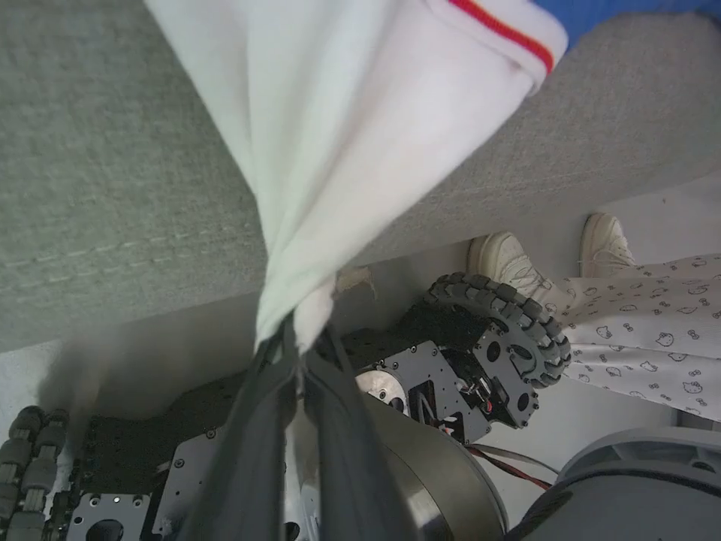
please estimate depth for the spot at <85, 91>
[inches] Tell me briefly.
Along the camera's viewing axis, the spot at <85, 91> is 2.6 inches out.
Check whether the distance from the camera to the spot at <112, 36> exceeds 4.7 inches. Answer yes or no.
No
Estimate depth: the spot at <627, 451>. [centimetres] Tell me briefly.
The range from the camera to the spot at <627, 451> is 25.3 centimetres.
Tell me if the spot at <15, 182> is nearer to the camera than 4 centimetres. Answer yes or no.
No
